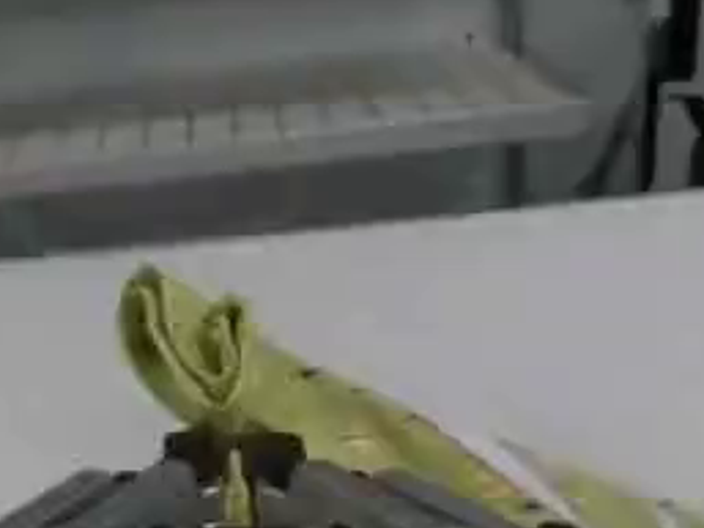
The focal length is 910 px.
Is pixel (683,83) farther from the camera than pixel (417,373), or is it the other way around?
pixel (683,83)
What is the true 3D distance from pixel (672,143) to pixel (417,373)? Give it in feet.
3.5
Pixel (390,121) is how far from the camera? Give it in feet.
3.6
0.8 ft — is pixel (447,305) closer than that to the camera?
No.
